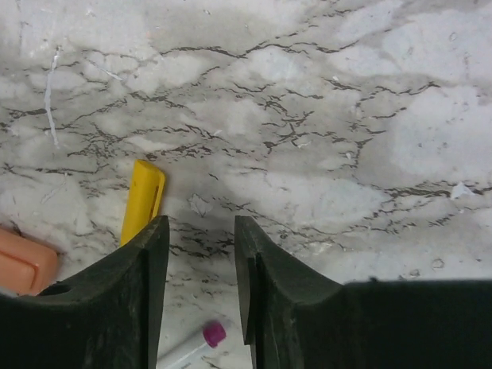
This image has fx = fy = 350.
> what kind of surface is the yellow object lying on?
a marbled grey and white surface
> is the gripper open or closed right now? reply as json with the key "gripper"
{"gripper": "open"}
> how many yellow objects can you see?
there is one yellow object.
> tool tip to the purple-ended pen at 213,334, distance please
Roughly is fine. Tell me briefly.
My estimate: 61mm.
> Determine whether the spot at 141,200 is positioned to the right of the gripper in the frame.
no
